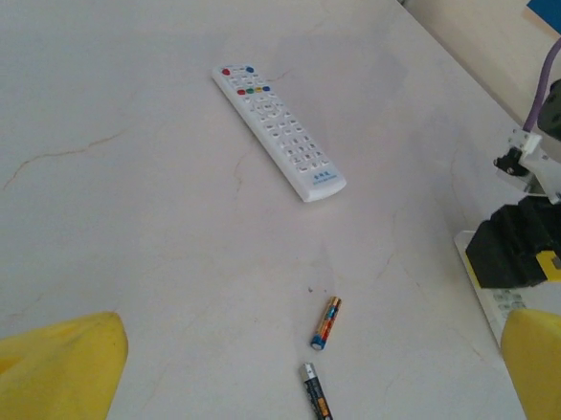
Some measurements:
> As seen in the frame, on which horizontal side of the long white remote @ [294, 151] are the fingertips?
right
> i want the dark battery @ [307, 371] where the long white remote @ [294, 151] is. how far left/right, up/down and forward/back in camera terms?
left by 0.012 m / up by 0.159 m / forward by 0.099 m
